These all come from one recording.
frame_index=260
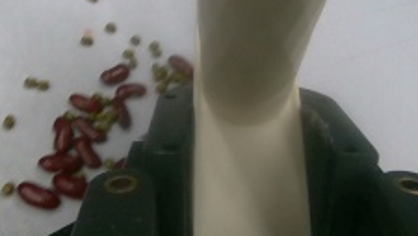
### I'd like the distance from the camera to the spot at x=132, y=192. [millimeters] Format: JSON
{"answer_mm": 71}

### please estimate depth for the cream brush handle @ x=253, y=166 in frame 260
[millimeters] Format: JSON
{"answer_mm": 92}

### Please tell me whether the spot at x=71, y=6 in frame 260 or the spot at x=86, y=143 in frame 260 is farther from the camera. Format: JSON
{"answer": "spot at x=71, y=6 in frame 260"}

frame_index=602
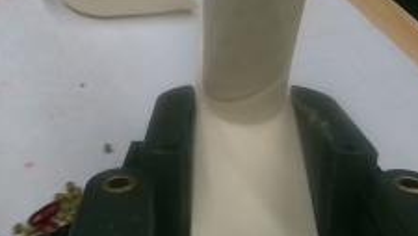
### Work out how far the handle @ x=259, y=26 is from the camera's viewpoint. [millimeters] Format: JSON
{"answer_mm": 83}

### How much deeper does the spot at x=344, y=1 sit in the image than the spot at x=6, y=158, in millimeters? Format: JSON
{"answer_mm": 189}

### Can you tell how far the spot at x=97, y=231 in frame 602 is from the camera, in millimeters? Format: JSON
{"answer_mm": 62}

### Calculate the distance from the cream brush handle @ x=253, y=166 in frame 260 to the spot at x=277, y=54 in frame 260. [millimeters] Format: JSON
{"answer_mm": 26}

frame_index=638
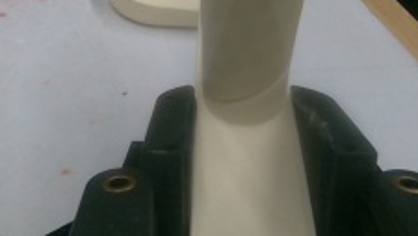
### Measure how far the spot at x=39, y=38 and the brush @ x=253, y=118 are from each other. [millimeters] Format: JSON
{"answer_mm": 197}

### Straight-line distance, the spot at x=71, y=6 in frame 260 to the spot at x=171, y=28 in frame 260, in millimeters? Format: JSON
{"answer_mm": 53}

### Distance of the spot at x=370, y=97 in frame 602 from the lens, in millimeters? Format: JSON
{"answer_mm": 301}

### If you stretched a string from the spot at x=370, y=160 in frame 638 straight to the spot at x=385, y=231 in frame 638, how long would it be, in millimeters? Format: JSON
{"answer_mm": 15}

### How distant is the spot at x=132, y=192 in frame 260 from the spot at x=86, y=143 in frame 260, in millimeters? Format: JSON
{"answer_mm": 108}

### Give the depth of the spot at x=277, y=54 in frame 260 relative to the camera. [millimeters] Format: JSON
{"answer_mm": 83}

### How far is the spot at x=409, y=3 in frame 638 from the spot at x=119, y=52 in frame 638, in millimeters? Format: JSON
{"answer_mm": 1269}

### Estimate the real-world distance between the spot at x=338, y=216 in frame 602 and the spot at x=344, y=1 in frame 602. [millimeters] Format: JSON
{"answer_mm": 355}

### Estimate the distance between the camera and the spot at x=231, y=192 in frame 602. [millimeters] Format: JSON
{"answer_mm": 87}

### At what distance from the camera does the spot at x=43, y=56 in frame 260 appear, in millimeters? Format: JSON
{"answer_mm": 187}

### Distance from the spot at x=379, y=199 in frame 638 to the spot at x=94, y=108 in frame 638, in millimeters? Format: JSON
{"answer_mm": 183}

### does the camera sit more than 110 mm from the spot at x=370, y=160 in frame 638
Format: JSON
{"answer": false}

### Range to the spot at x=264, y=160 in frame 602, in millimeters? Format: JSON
{"answer_mm": 92}

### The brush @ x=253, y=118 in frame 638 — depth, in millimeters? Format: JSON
{"answer_mm": 100}

